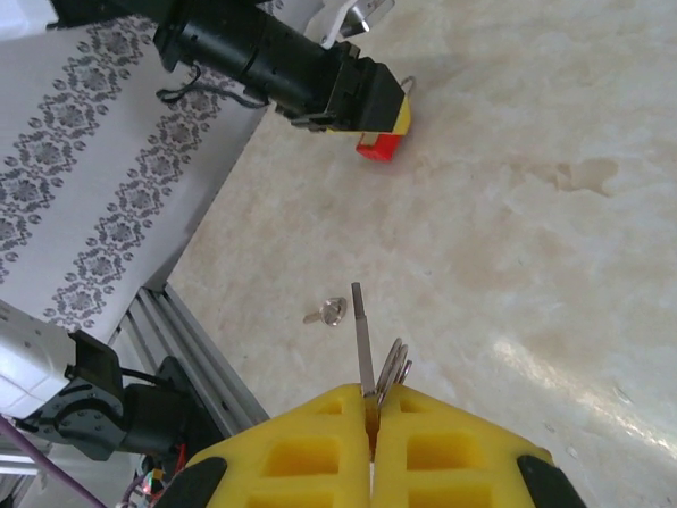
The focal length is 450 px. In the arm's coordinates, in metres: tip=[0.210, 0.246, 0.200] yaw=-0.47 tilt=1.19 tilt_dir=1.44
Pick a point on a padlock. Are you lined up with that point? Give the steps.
Padlock: at (377, 148)
Spot straight below the gripper: (622, 487)
Error right in the image: about -0.111 m
Error up in the image: about 0.280 m
Image right, in the arm's axes = (cos(yaw), sin(yaw)) = (cos(-0.47), sin(-0.47)) = (0.892, -0.453)
Image up, in the arm's axes = (-sin(yaw), cos(yaw)) = (0.453, 0.892)
Move = error right * image right + error up * image up = -0.111 * (0.892, -0.453) + 0.280 * (0.453, 0.892) = (0.028, 0.300) m
New position = tip + move = (0.210, 0.246) + (0.028, 0.300) = (0.238, 0.546) m
Length of the move = sqrt(0.028^2 + 0.300^2) = 0.301 m
Lined up (within 0.02 m)? 0.301 >= 0.02, so no
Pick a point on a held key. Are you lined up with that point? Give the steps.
Held key: at (329, 313)
Spot straight below the gripper: (622, 487)
Error right in the image: about -0.193 m
Error up in the image: about 0.152 m
Image right, in the arm's axes = (cos(yaw), sin(yaw)) = (cos(-0.47), sin(-0.47)) = (0.892, -0.453)
Image up, in the arm's axes = (-sin(yaw), cos(yaw)) = (0.453, 0.892)
Move = error right * image right + error up * image up = -0.193 * (0.892, -0.453) + 0.152 * (0.453, 0.892) = (-0.103, 0.223) m
New position = tip + move = (0.210, 0.246) + (-0.103, 0.223) = (0.107, 0.469) m
Length of the move = sqrt((-0.103)^2 + 0.223^2) = 0.246 m
Lined up (within 0.02 m)? 0.246 >= 0.02, so no
